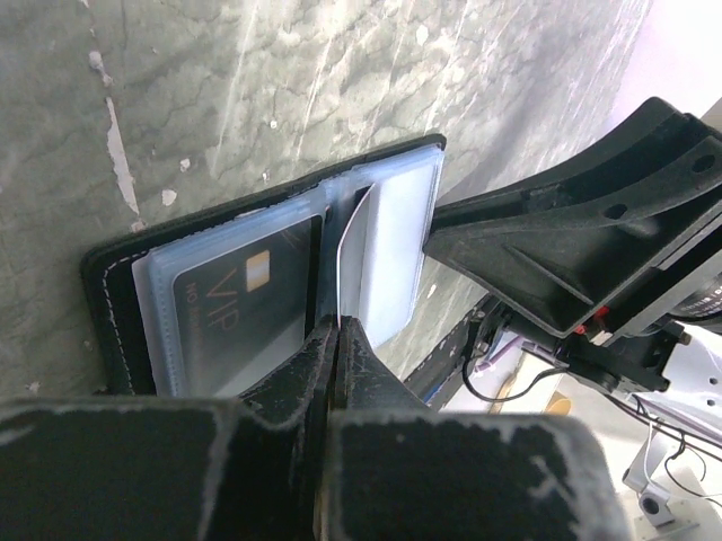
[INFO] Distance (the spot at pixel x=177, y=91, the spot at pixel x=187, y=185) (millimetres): 22
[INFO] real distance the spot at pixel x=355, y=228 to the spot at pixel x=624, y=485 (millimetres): 878
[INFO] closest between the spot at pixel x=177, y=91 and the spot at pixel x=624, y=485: spot at pixel x=177, y=91
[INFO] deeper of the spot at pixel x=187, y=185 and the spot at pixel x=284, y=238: spot at pixel x=284, y=238
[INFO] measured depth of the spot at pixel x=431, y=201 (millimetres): 198
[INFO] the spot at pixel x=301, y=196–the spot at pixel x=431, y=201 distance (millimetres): 77
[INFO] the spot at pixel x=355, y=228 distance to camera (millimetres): 165
